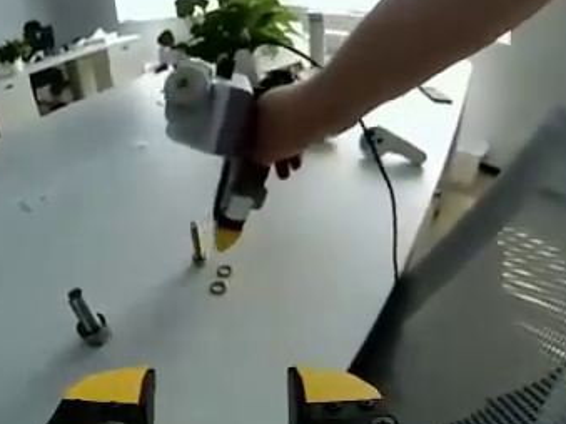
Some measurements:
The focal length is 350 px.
### The washers @ column 219, row 287 to the potted plant @ column 232, row 15, how far? Tell me briefly.
Estimated: 31.3 in.

### Which has the larger distance to the camera, the potted plant @ column 232, row 15 or the stud @ column 197, row 244? Tell me briefly.
The potted plant, by depth.

### How far is the stud @ column 197, row 244 to point column 116, row 24? Tell me briefly.
About 181.6 in, straight-line.

### Identify whichever of point column 116, row 24 and the washers @ column 219, row 287 lies farther from the camera. Answer in a sentence.
Point column 116, row 24 is farther.

### Judging from the image, how far is point column 42, row 277 from point column 344, row 95? Tell me briefly.
roughly 16.4 in

### What distance separates point column 156, row 306 from the camera? Tell me briefly.
Roughly 14.0 in from the viewpoint.

